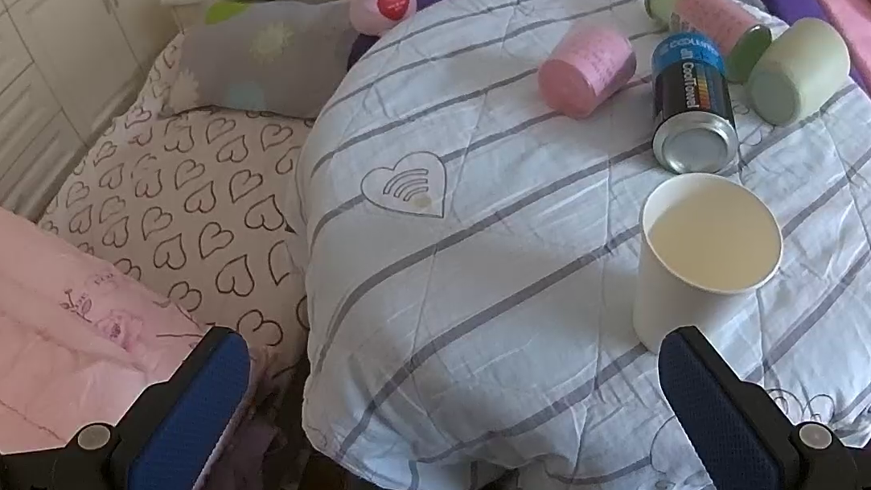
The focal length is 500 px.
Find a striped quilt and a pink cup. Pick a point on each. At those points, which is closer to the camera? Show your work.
Striped quilt: at (502, 222), depth ≈ 33.1 cm
Pink cup: at (586, 68), depth ≈ 36.5 cm
Comparison: 33.1 < 36.5
Closer to the camera: striped quilt
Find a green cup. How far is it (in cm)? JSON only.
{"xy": [800, 68], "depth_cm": 33.5}
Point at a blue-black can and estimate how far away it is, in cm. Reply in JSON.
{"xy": [694, 109], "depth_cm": 30.7}
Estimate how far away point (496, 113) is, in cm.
40.9
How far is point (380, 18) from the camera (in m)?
0.76
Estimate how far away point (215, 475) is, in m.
0.52
